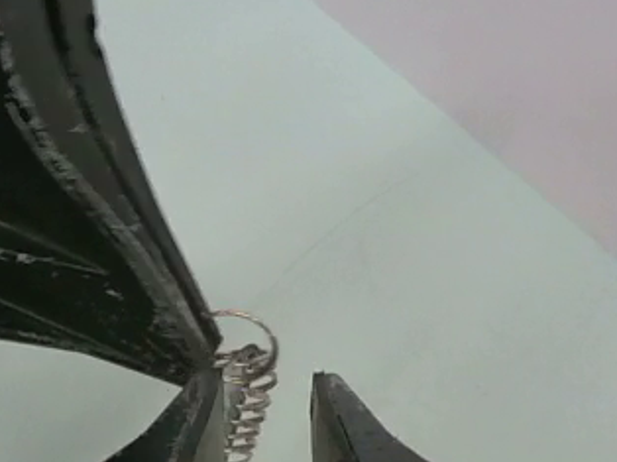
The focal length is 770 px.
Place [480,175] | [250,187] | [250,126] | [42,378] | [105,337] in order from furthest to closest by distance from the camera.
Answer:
1. [480,175]
2. [250,126]
3. [250,187]
4. [42,378]
5. [105,337]

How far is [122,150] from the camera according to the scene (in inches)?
6.19

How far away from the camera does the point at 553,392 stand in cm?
55.4

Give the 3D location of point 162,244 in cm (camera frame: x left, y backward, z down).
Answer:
(3.2, -16.6, 0.3)

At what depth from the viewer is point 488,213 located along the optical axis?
66.0cm

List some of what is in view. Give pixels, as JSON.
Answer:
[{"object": "chain", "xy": [250, 392]}]

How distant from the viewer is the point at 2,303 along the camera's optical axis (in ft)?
0.56

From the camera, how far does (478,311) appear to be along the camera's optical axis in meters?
0.58

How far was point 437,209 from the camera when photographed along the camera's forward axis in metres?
0.64

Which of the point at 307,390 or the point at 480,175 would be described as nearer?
the point at 307,390

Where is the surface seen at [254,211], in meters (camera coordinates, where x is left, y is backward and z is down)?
(0.040, -0.572, -0.014)

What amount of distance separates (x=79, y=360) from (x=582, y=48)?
0.46 meters

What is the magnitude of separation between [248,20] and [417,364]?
0.37m

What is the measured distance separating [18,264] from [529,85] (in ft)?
1.93

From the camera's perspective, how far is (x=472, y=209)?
658 millimetres

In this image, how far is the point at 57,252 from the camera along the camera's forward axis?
6.26 inches

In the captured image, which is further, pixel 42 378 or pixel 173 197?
pixel 173 197

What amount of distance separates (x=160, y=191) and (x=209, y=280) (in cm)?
8.1
